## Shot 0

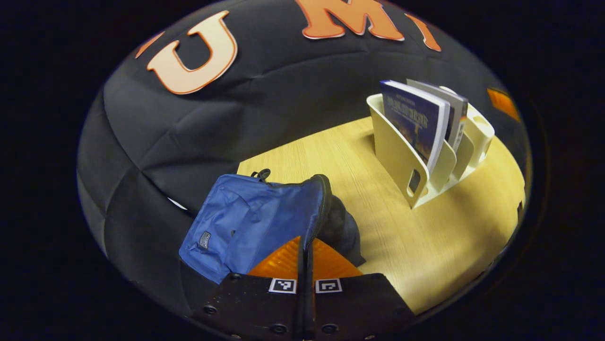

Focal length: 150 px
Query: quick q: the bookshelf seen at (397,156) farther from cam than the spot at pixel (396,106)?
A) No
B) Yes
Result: B
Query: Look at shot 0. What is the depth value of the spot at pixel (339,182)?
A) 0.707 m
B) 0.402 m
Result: B
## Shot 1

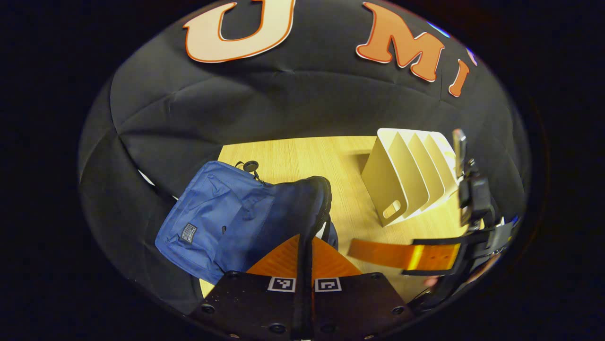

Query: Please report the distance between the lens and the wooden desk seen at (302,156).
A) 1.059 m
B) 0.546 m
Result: B
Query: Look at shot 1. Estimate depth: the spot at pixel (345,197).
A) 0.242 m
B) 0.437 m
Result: B
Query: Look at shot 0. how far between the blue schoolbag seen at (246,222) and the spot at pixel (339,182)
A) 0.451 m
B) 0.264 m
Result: B
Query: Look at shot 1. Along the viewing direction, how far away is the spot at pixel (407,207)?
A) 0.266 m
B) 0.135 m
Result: A
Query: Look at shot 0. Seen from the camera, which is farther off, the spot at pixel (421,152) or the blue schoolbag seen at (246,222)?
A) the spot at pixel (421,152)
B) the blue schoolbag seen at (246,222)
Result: B
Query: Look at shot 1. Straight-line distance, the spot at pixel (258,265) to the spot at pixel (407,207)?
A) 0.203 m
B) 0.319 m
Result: B
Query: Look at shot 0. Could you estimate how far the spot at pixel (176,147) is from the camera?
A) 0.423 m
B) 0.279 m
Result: A
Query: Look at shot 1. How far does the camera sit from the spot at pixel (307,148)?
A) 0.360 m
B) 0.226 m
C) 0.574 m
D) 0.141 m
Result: C
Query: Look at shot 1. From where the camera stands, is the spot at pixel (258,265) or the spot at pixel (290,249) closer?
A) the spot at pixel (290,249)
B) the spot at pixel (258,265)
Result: B
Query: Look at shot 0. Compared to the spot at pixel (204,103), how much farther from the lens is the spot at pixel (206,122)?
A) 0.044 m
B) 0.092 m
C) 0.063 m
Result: C
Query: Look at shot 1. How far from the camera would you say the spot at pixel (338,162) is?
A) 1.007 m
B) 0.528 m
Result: B
